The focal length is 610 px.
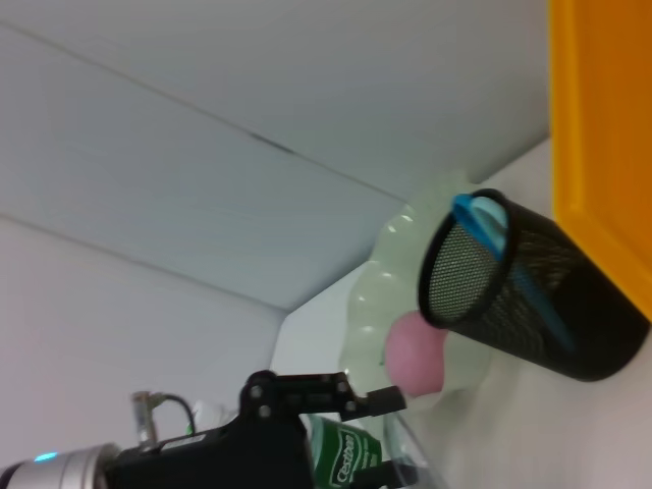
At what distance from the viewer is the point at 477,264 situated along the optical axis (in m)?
0.375

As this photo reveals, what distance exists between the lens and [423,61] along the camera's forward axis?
0.462 meters

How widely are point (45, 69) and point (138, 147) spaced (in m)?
0.116

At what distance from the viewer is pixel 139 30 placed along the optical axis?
500 millimetres

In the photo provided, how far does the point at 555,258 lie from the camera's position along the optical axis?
1.058 ft

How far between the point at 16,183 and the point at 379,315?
0.501 meters

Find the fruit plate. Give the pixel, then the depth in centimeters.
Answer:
[377,295], 57.5 centimeters

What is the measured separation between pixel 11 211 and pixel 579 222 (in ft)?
2.629

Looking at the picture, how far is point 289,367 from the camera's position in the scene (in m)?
0.871

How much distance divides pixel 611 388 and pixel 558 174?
0.151 metres

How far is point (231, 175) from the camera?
664 mm

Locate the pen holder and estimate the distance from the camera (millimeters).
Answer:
[520,295], 315 millimeters

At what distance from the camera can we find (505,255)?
30.4 cm

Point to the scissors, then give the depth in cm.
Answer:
[484, 219], 33.4 cm

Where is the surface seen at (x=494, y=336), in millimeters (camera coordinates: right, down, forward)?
(86, 48, 331)

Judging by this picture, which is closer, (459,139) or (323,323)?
(459,139)

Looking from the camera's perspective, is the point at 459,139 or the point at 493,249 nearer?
the point at 493,249

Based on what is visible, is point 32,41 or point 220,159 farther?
point 220,159

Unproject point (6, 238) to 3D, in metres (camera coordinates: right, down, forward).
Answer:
(-0.449, -0.010, 0.858)

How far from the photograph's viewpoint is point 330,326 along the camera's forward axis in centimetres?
78.2
